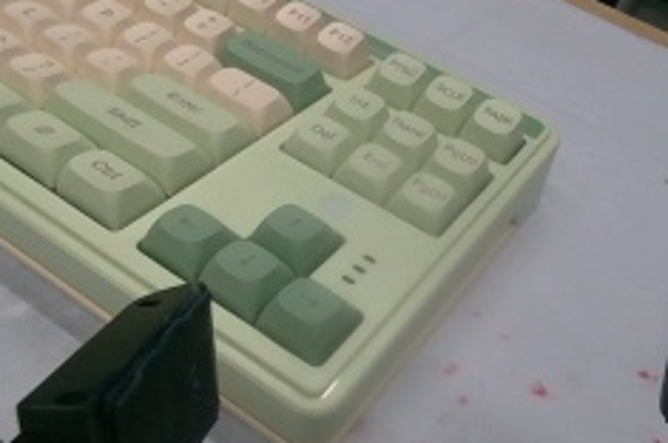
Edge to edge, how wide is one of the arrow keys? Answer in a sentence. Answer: One of the arrow keys is roughly 1.6 cm across.
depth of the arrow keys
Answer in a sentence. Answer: In this image, the depth of the arrow keys is roughly 14.8 cm.
